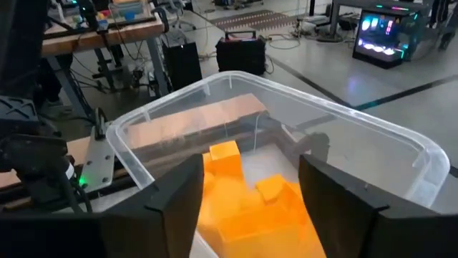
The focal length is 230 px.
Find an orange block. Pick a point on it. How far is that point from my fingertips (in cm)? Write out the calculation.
Where the fingertips would meet: pixel (250, 168), depth ≈ 10.9 cm
Orange block: pixel (225, 153), depth ≈ 30.4 cm
Forward = object depth - fingertip depth = 30.4 - 10.9 = 19.5 cm
Right of the fingertips ≈ -1.4 cm
Down from the fingertips ≈ 1.4 cm
Total distance = sqrt(forward^2 + right^2 + down^2) = sqrt(19.5^2 + (-1.4)^2 + 1.4^2) = 19.6 cm
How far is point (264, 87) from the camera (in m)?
0.28
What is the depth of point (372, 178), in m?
0.21
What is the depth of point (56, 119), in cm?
193.3
